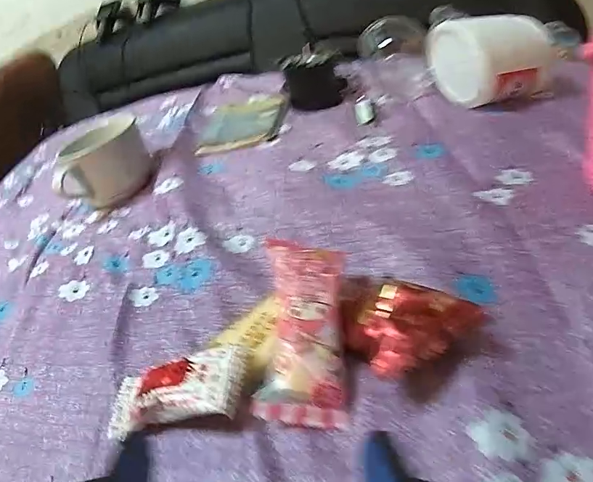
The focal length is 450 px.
[request] How far is the spot at (186, 10) from me, looking through this camera?
[reply] 136.5 cm
[request] Find the distance between the spot at (122, 24) and the camera.
[reply] 146.2 cm
[request] Please compute the straight-line distance between the spot at (33, 206) and the spot at (63, 381).
[reply] 32.2 cm
[request] What depth would a depth sensor at the camera report for the spot at (337, 141)?
[reply] 38.5 cm
[request] So how far away from us is the spot at (63, 381) in this picture?
[reply] 22.5 cm
[request] Tell me the distance from the camera to the spot at (304, 364).
[reply] 18.0 cm
